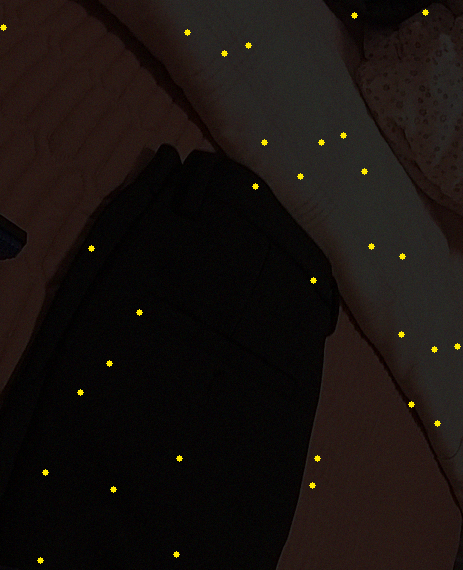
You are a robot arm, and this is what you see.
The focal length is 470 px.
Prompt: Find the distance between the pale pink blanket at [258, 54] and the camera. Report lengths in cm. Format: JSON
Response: {"estimate_cm": 37.8}

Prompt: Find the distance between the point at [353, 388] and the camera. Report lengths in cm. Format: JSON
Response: {"estimate_cm": 50.3}

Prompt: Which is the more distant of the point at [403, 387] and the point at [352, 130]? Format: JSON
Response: {"estimate": "point at [403, 387]"}

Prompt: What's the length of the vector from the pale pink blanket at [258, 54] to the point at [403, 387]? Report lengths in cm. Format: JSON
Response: {"estimate_cm": 46.0}

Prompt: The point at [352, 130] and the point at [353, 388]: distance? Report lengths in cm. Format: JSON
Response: {"estimate_cm": 29.8}

